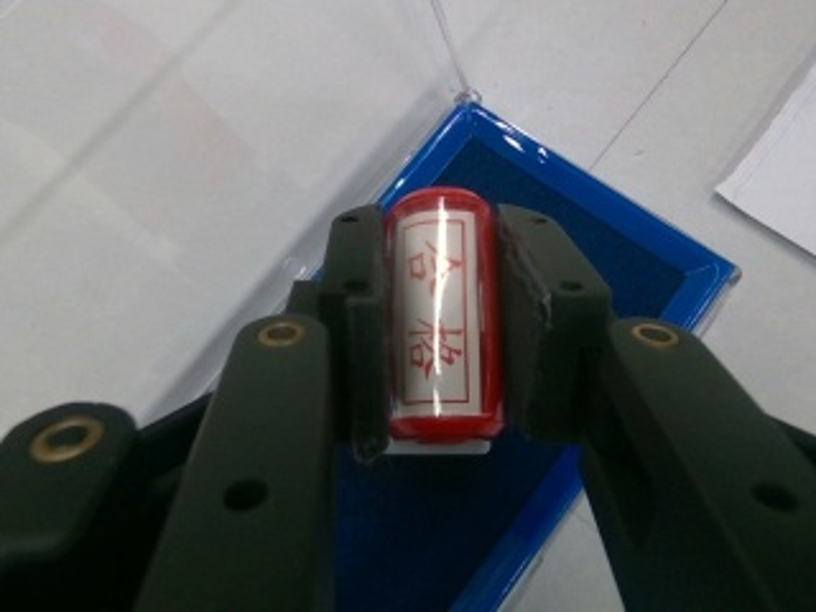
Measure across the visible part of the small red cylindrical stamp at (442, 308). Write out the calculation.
Physical span ≈ 4.8 cm
Edge pixels: (439, 189), (447, 441)
Span in the image = sqrt((447 - 439)^2 + (441 - 189)^2) = 252 px
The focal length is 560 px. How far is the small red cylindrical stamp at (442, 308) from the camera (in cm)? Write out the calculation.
Depth = focal length * physical span / span in the image = 560 * 4.8 / 252 = 10.7 cm
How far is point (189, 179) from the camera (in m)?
0.172
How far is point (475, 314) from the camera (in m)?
0.103
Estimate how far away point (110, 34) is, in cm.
18.9
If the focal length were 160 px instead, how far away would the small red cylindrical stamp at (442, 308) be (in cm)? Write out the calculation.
Depth = focal length * physical span / span in the image = 160 * 4.8 / 252 = 3.0 cm
